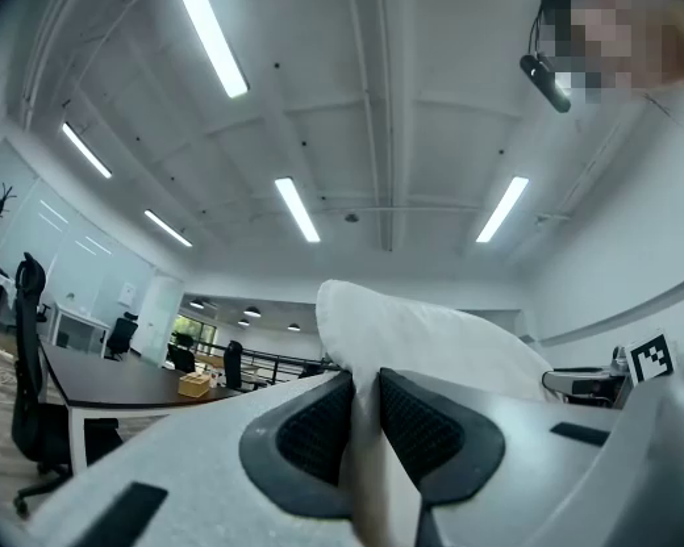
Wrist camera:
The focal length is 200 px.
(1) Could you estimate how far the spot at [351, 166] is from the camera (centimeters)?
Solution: 266.2
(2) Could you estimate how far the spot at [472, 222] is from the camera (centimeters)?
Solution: 299.1
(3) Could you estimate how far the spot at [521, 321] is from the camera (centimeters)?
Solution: 290.0
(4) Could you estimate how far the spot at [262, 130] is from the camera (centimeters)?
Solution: 236.6
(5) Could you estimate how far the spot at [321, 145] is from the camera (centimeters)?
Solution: 244.2
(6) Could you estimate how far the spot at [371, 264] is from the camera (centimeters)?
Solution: 399.2
